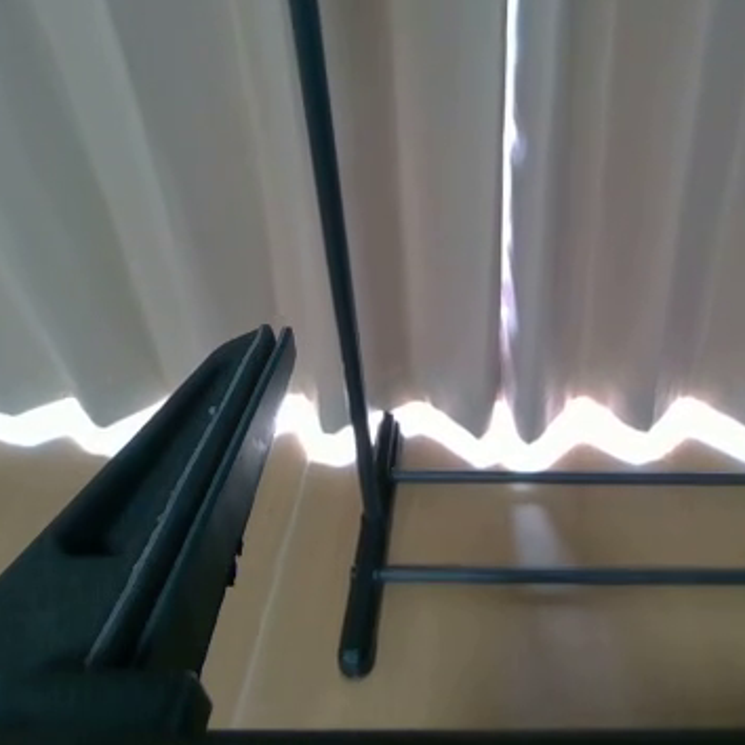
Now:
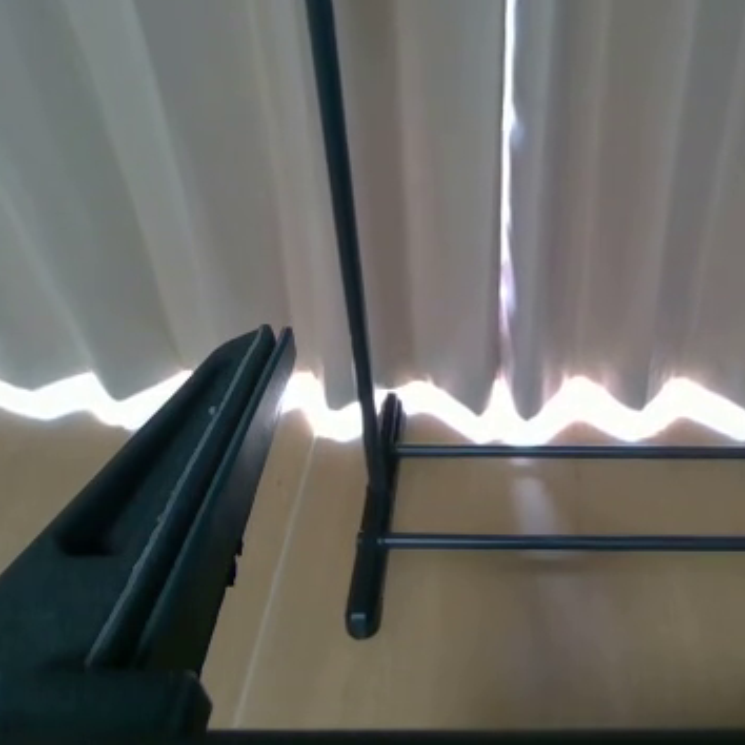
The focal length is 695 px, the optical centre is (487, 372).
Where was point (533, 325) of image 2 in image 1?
[536, 343]
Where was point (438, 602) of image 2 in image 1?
[436, 641]
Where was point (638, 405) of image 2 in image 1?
[644, 426]
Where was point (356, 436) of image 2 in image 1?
[350, 462]
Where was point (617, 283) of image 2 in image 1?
[622, 302]
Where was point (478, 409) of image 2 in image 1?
[478, 431]
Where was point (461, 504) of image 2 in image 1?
[460, 533]
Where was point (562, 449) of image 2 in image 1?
[566, 475]
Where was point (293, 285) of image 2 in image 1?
[283, 304]
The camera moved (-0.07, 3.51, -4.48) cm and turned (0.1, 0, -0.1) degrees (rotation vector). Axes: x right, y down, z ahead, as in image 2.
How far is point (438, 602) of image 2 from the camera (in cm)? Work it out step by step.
In image 1: (436, 641)
Lens distortion: small
Corrected for the turn = (436, 641) rotated by (-0.1, 0, 0.1) degrees = (435, 642)
Disparity in y = 642 - 602 = 40 px
Pixels from centre = 642 - 372 = 270 px
Depth = (focal length × move down - pixels from centre × move ahead) / disparity = (695 × 3.51 - 270 × (-4.48)) / 40 = (2439.45 - (-1209.6)) / 40 = 3649.05 / 40 = 91.2 cm
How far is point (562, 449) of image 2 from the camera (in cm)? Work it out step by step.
In image 1: (566, 475)
Lens distortion: small
Corrected for the turn = (566, 475) rotated by (-0.1, 0, 0.1) degrees = (566, 476)
Disparity in y = 476 - 449 = 27 px
Pixels from centre = 476 - 372 = 104 px
Depth = (focal length × move down - pixels from centre × move ahead) / disparity = (695 × 3.51 - 104 × (-4.48)) / 27 = (2439.45 - (-465.92)) / 27 = 2905.37 / 27 = 107.6 cm
